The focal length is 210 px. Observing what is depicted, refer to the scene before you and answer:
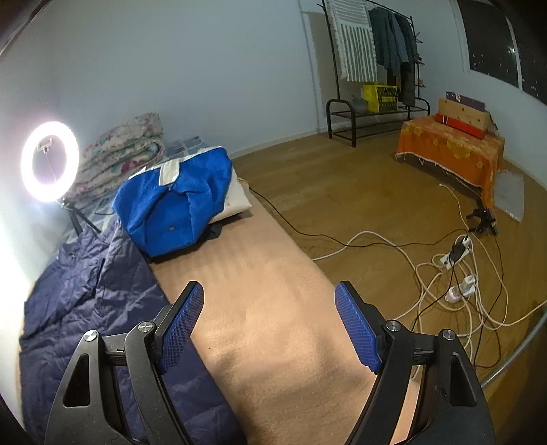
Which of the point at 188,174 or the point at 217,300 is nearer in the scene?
the point at 217,300

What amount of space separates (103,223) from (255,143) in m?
1.375

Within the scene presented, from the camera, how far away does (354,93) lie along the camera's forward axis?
5.297 ft

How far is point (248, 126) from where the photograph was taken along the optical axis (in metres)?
1.596

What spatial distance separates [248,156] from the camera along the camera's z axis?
1636 mm

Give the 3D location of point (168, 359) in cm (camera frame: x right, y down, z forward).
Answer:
(-4.0, 5.1, 6.3)

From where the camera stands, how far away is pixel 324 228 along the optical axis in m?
0.820

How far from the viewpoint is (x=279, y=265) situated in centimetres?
34.4

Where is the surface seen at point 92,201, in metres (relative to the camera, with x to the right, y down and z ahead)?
(-1.038, -0.152, 0.899)

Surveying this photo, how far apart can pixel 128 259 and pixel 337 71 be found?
186.0cm

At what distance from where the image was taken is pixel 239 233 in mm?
426

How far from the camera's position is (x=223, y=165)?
0.429 meters

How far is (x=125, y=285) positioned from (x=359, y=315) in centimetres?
38.2

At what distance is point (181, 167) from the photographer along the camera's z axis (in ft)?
1.582

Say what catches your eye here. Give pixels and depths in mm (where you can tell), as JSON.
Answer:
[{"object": "lit ring light", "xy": [49, 161]}, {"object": "folded blue garment", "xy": [178, 201], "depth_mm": 409}, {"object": "orange-covered table", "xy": [451, 151]}, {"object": "jacket", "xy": [86, 308]}, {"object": "beige blanket", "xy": [273, 290], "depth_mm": 306}, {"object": "clothes rack", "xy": [353, 123], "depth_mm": 1388}]

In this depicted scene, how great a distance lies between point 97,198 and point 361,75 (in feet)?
7.090

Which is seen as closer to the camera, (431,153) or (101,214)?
(101,214)

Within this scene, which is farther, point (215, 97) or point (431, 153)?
point (215, 97)
